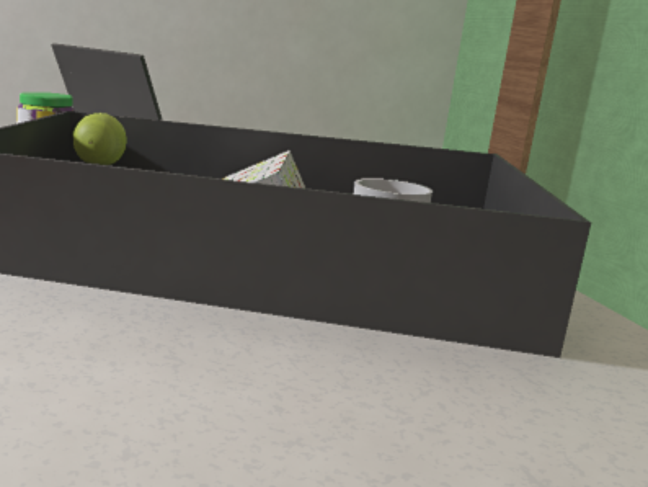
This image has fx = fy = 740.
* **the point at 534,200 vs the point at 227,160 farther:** The point at 227,160
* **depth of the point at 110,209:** 67.1 centimetres
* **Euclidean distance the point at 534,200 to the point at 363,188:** 17.0 centimetres
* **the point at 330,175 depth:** 105.7 centimetres
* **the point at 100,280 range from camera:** 68.9 centimetres
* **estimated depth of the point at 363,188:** 82.6 centimetres
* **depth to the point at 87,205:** 67.0 centimetres
